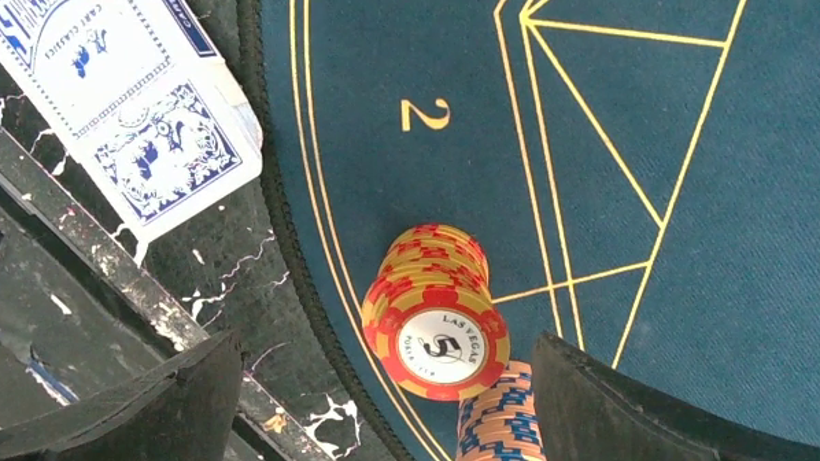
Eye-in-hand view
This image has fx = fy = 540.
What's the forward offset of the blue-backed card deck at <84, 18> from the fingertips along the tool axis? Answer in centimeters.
9 centimeters more.
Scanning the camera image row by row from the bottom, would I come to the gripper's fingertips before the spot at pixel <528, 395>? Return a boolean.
False.
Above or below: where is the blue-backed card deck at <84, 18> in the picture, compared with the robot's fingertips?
The blue-backed card deck at <84, 18> appears above the robot's fingertips in the picture.
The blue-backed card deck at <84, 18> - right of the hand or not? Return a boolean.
false
